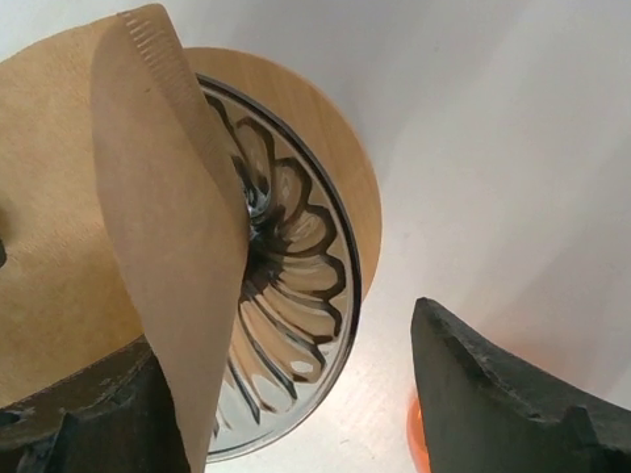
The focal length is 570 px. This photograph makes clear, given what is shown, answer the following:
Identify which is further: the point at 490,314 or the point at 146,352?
the point at 490,314

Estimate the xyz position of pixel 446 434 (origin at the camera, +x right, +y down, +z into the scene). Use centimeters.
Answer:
(2.5, 3.8, 10.9)

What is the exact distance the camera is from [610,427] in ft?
0.22

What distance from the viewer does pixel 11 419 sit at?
2.87 inches

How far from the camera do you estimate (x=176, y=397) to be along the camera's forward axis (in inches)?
4.07

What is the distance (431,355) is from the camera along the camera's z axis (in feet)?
0.40

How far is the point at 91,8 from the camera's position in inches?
11.31

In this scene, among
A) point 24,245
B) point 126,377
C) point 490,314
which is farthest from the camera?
point 490,314

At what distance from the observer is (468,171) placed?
0.29 meters

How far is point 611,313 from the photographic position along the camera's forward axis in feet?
0.98

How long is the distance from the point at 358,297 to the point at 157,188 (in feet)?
0.20

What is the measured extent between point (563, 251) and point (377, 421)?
14.3cm

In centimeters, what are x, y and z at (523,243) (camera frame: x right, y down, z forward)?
(10.9, 0.4, 29.5)

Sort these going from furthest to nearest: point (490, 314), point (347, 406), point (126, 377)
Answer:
1. point (347, 406)
2. point (490, 314)
3. point (126, 377)

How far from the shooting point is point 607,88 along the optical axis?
0.27m

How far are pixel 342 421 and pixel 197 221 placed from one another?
0.834ft

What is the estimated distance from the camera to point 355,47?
278 mm

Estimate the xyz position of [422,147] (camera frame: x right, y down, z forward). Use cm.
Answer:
(5.4, -4.5, 28.7)

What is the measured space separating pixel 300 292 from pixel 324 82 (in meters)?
0.16

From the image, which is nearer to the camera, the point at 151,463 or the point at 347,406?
the point at 151,463

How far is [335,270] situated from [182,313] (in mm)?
49

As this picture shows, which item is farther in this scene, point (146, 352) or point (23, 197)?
point (23, 197)
